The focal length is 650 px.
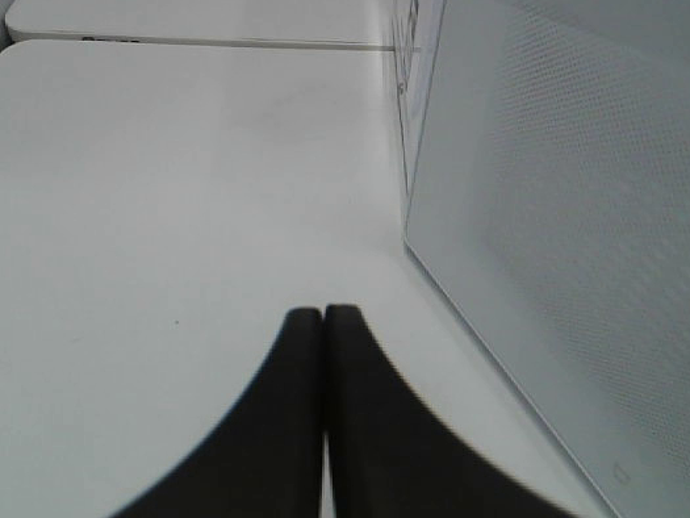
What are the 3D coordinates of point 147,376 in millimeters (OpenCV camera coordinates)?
(-107, 64, 356)

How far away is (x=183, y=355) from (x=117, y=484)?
0.243 ft

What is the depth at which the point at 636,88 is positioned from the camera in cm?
22.0

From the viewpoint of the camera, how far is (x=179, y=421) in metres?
0.340

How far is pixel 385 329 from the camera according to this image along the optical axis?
382 millimetres

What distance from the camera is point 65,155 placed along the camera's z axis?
18.47 inches

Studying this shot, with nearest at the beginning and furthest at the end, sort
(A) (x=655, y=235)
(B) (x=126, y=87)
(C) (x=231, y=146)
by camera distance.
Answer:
(A) (x=655, y=235) < (C) (x=231, y=146) < (B) (x=126, y=87)

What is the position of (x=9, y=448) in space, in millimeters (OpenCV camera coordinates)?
(-167, 94, 328)

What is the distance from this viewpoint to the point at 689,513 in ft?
0.897

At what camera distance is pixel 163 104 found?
51.3cm

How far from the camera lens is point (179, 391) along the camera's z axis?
35.1 cm

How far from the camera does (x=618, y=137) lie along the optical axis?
0.235 meters

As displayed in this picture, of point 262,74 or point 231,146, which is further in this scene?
point 262,74

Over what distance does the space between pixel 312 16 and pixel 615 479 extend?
0.468m

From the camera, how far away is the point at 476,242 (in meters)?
0.342

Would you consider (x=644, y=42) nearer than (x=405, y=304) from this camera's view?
Yes

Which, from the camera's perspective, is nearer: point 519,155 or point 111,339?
point 519,155

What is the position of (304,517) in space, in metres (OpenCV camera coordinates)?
(-0.004, 0.024, 0.062)

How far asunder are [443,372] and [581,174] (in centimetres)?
15.0

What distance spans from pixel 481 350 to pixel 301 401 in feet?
0.994

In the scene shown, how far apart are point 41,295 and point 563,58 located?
1.040ft

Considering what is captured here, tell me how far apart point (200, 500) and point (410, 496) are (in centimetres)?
2.0

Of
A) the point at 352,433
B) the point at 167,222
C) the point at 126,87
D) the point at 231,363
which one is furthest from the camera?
the point at 126,87
